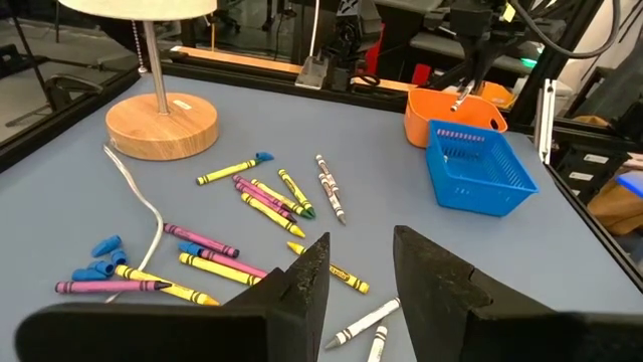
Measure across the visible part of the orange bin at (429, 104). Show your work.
Real span ≈ 16.5 cm
Opposite edges: (405, 118), (502, 118)
Apparent span = 502 - 405 = 97 px
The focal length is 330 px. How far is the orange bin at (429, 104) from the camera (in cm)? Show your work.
Depth = focal length * real span / apparent span = 330 * 16.5 / 97 = 56.1 cm
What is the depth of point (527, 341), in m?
0.04
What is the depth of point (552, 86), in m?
0.57
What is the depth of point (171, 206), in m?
0.35
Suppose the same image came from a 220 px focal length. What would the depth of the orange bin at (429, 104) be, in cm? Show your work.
Depth = focal length * real span / apparent span = 220 * 16.5 / 97 = 37.4 cm
